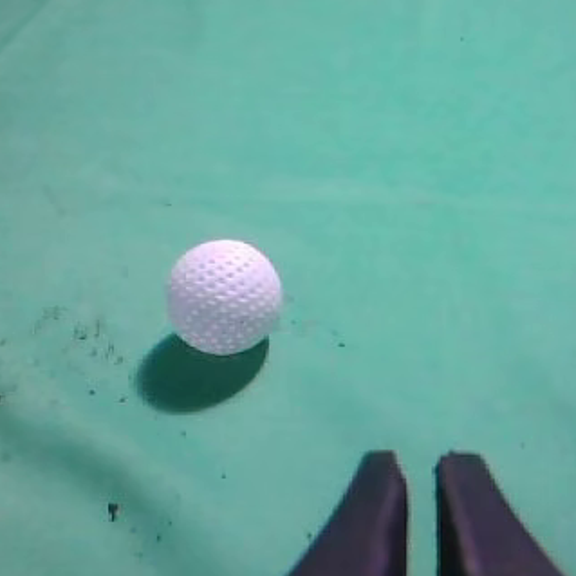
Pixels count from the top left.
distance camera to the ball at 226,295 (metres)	0.294
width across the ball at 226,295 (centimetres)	3.8
